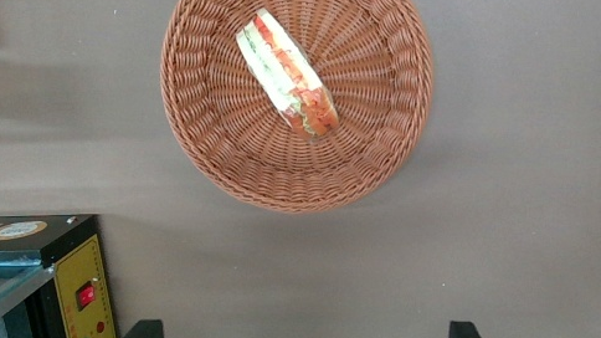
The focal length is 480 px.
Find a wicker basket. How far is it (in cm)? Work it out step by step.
Location: (368, 56)
Edges: (162, 74), (431, 74)
Apparent span = 431 - 162 = 269 px
Physical span ≈ 29.0 cm
Depth = focal length * physical span / apparent span = 480 * 29.0 / 269 = 51.7 cm
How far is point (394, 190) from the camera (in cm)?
60.3
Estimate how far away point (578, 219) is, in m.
0.607
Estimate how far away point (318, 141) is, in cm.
57.6
